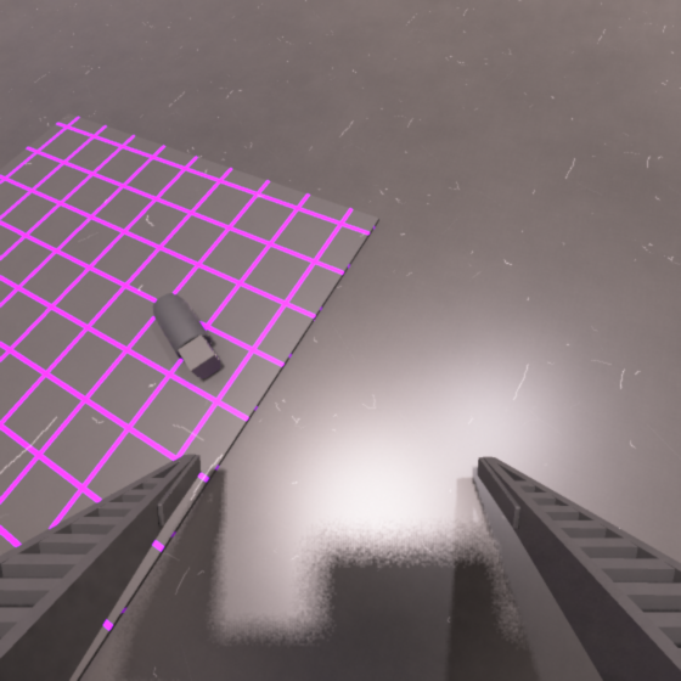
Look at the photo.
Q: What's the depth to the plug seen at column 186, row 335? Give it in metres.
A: 0.194 metres.
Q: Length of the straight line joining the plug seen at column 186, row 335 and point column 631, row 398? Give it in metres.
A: 0.211 metres.
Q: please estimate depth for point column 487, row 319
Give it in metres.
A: 0.203 metres.
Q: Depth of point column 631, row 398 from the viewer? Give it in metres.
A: 0.178 metres.
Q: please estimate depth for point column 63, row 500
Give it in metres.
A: 0.180 metres.
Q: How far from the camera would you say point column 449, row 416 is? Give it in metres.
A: 0.182 metres.
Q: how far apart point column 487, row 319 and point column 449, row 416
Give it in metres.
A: 0.057 metres.
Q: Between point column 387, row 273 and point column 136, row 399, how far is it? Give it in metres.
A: 0.149 metres.
